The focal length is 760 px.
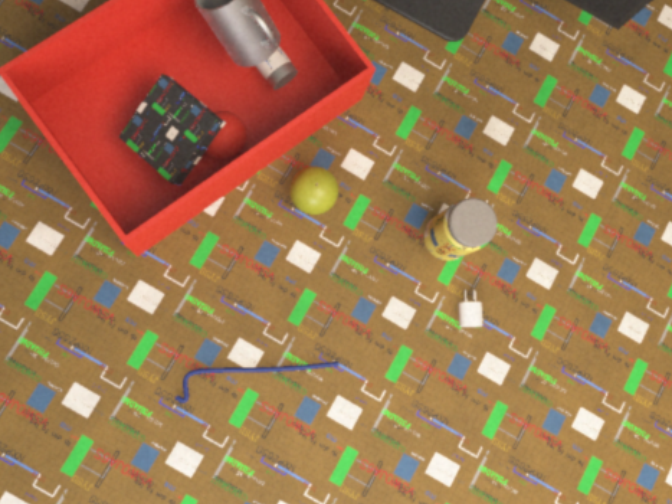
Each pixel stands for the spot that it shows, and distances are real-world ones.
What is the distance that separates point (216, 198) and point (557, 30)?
57.0 cm

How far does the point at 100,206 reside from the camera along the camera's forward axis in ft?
2.953

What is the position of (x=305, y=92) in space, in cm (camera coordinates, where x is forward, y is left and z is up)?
(107.1, 4.3, 22.5)

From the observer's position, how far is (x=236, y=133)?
99.0 centimetres

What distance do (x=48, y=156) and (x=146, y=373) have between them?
0.318m

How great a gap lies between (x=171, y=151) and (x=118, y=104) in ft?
0.432

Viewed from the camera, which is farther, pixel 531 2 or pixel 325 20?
pixel 531 2

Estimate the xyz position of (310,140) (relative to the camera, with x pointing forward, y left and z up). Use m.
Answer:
(1.066, 0.036, 0.157)

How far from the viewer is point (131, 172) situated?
1026 mm

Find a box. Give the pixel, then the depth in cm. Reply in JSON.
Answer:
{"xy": [171, 130], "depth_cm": 97.0}

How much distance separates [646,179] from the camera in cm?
112.1

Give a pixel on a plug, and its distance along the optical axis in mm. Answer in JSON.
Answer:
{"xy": [469, 313], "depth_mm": 1041}

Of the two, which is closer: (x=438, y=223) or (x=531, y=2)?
(x=438, y=223)

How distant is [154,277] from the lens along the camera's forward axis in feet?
3.331

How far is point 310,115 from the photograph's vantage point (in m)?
0.951

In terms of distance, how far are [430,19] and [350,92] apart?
210mm

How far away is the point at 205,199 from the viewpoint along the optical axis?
0.977 metres

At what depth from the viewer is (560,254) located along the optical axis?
1.089m
